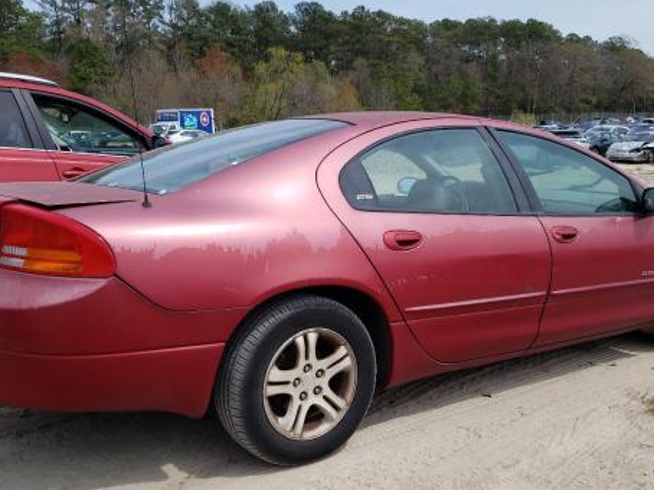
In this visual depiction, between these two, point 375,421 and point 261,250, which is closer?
point 261,250

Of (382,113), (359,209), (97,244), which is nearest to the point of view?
(97,244)

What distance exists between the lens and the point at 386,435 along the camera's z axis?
3.48m

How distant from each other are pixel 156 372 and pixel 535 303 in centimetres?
194

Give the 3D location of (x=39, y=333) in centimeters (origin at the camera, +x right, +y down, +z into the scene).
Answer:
(-99, 31, 267)

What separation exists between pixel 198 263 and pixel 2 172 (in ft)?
9.82

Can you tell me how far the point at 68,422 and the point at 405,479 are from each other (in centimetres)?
159

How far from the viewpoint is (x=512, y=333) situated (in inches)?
149

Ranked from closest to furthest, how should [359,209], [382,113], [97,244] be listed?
[97,244]
[359,209]
[382,113]

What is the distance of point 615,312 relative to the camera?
425cm

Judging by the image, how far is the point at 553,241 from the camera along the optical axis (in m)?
3.87

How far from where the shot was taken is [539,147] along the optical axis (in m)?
4.16

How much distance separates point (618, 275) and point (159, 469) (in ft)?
8.54

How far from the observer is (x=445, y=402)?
3883mm

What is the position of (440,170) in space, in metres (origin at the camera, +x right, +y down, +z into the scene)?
(0.54, -0.35, 3.72)

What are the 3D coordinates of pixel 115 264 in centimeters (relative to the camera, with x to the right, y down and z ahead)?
(-73, 7, 270)

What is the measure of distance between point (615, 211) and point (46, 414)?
124 inches

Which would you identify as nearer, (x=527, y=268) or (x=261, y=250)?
(x=261, y=250)

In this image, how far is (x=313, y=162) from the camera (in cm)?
329

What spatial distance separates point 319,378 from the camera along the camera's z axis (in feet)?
10.3

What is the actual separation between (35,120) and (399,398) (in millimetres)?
3363

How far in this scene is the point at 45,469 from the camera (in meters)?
3.13
